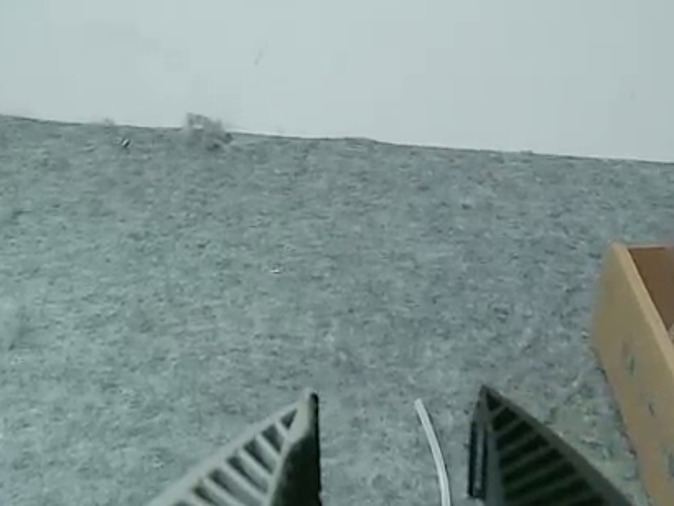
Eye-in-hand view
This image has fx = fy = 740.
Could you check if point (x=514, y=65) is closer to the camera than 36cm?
No

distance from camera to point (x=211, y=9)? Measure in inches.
19.0in

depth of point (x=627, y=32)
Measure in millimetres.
427mm

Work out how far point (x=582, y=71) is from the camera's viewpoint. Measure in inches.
17.6in

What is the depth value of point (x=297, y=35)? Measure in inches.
18.9in

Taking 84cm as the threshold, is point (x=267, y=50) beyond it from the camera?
No

